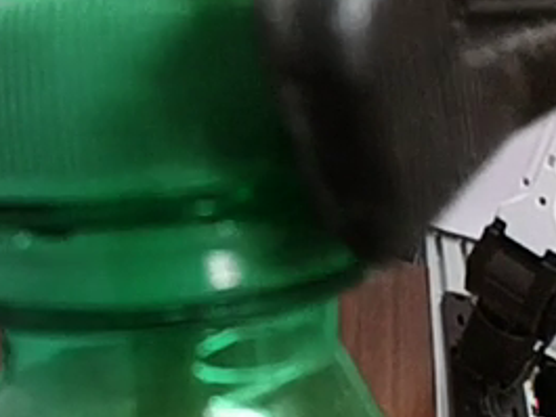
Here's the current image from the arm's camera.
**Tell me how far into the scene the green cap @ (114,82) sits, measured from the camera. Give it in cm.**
5.5 centimetres

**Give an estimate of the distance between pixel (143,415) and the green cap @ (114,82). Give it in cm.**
2.9 centimetres

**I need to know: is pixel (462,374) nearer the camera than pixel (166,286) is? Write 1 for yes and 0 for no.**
0

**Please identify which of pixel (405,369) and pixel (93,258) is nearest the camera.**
Pixel (93,258)

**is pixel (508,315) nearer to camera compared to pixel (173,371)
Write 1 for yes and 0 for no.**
0

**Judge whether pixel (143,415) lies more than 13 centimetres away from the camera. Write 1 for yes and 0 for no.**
0

